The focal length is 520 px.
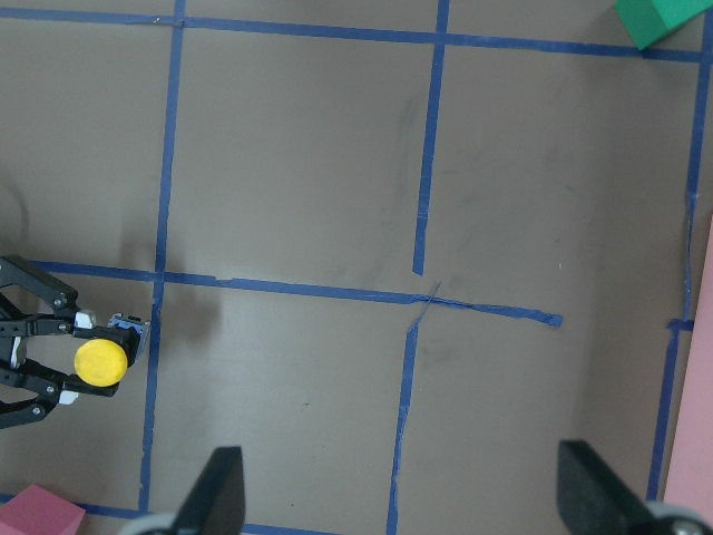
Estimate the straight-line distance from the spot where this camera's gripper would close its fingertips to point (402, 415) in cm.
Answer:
33.7

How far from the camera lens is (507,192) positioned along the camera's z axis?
0.47 m

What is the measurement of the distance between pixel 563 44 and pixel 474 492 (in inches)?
16.48

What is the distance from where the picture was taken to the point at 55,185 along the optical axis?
491 mm

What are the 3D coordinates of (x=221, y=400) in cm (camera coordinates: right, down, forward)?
(-13.1, 12.6, 49.4)

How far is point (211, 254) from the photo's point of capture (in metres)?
0.49

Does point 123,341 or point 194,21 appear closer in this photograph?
point 123,341

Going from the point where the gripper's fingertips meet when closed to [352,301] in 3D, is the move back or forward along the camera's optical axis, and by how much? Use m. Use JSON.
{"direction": "forward", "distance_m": 0.323}

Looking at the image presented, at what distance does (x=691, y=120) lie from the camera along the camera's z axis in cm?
45.9

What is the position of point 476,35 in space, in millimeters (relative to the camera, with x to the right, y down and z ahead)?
(106, -211, 465)

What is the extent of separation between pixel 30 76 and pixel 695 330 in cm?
65.9

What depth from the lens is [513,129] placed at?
1.535 feet

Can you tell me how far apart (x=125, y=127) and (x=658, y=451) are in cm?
58.2

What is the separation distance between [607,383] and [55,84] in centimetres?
58.7

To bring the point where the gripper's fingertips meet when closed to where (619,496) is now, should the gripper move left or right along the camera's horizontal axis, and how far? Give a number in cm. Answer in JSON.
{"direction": "right", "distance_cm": 4.6}

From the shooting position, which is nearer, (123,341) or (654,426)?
(123,341)

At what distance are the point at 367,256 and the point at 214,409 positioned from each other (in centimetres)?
20.7

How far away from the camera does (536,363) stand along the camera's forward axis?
1.568 feet

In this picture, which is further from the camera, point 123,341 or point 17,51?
point 17,51

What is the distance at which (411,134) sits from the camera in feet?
1.55

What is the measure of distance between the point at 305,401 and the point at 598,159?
1.145 ft

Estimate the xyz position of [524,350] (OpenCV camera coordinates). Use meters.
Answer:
(0.153, 0.075, 0.478)

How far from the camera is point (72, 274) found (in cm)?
49.5

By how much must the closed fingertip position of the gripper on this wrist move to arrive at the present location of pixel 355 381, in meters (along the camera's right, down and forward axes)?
(-0.014, 0.048, 0.327)

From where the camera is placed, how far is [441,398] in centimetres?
48.4
